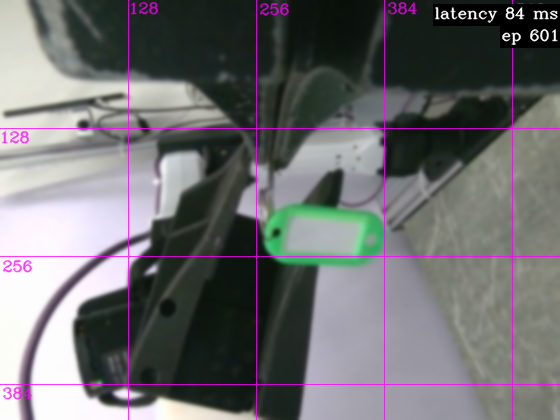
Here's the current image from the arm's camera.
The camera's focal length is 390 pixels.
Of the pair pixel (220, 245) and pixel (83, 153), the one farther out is pixel (83, 153).
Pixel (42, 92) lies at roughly 1.08 m from the camera.
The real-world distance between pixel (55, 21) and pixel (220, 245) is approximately 0.14 m.
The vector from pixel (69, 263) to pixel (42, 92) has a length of 0.59 m.
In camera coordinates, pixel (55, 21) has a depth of 0.03 m.
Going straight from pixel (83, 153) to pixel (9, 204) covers 0.23 m.
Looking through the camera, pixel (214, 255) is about 0.16 m away.
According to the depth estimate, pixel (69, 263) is 0.79 m from the camera.
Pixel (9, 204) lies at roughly 0.85 m from the camera.
